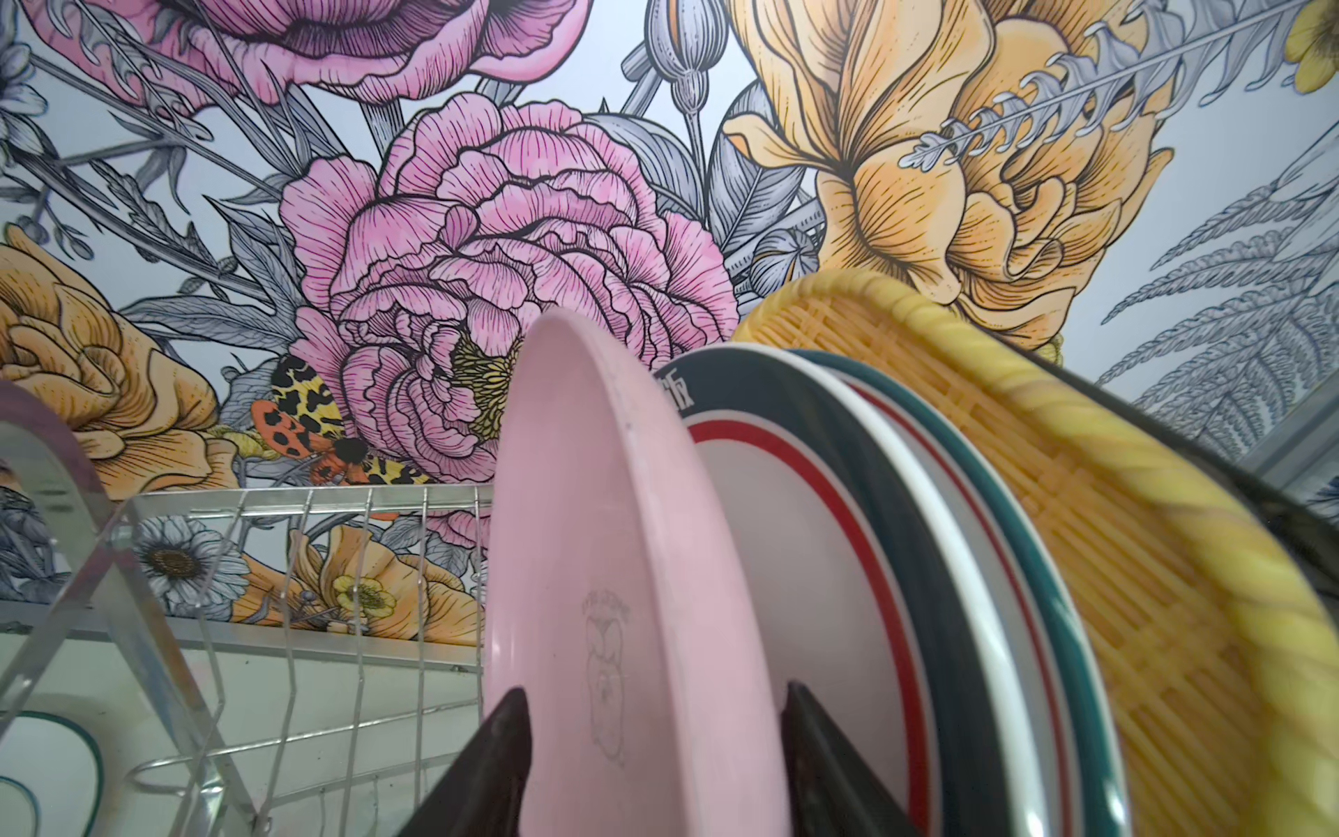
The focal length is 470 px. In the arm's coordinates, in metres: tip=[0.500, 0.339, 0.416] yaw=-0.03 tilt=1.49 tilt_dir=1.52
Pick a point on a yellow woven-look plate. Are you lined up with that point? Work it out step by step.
Yellow woven-look plate: pixel (1211, 632)
Going straight down, the gripper lands at: (660, 705)
Error right in the picture ≈ 0.089 m
Error up in the picture ≈ 0.001 m
Picture right, in the arm's axes = (cos(yaw), sin(yaw)) = (cos(-0.03), sin(-0.03)) = (1.000, -0.030)
Picture up, in the arm's axes = (-sin(yaw), cos(yaw)) = (0.030, 1.000)
Move = error right × picture right + error up × picture up = 0.089 × (1.000, -0.030) + 0.001 × (0.030, 1.000) = (0.089, -0.002) m
Goal = tip + move = (0.500, 0.339) + (0.089, -0.002) = (0.589, 0.337) m
Distance to move = √(0.089² + (-0.002)²) = 0.089 m
Lined up (within 0.02 m)? 0.089 ≥ 0.02, so no
